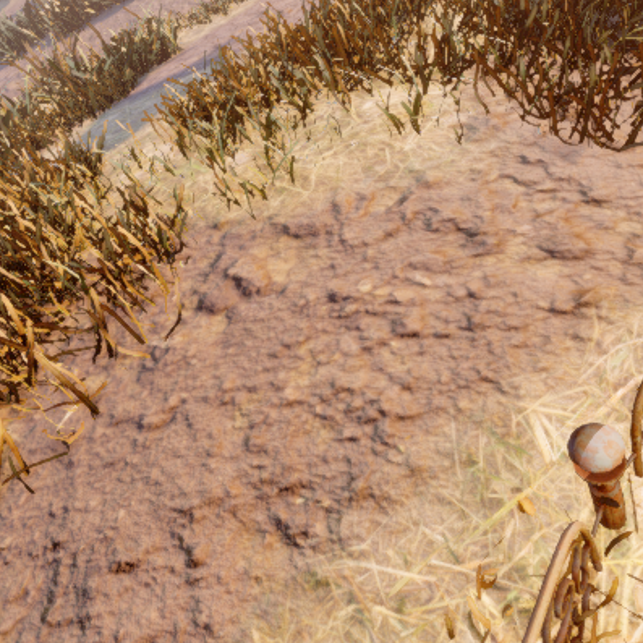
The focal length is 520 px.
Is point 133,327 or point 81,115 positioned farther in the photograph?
point 81,115

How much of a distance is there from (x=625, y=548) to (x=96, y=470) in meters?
2.31

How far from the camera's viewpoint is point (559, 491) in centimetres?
180

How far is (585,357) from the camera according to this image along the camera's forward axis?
2.10 m

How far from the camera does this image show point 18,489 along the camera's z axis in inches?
108

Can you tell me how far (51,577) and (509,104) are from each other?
12.8 feet

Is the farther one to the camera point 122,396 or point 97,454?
point 122,396

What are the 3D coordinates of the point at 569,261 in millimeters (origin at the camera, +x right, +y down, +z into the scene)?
(1291, -309, 2565)

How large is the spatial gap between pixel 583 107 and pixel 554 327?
1.78 m

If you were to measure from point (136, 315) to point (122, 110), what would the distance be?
6174mm

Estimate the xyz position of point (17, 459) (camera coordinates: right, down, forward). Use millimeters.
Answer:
(-1472, 683, 2725)

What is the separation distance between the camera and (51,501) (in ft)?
8.47

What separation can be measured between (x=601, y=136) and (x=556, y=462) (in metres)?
2.47

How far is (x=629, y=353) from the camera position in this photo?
6.75ft

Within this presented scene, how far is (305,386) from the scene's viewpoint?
8.00 ft

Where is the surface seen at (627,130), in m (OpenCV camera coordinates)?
(2.06, -1.28, 3.30)

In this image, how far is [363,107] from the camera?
4245 mm

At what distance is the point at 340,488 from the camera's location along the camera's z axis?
206 centimetres

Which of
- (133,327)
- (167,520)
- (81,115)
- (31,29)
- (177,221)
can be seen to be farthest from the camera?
(31,29)

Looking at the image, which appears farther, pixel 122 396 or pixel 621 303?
pixel 122 396

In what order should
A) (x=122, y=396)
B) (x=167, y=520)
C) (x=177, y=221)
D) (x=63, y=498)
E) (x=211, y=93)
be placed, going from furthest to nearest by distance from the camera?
(x=211, y=93) > (x=177, y=221) > (x=122, y=396) > (x=63, y=498) > (x=167, y=520)

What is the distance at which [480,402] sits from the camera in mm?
2098

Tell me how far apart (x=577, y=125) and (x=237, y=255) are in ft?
7.85
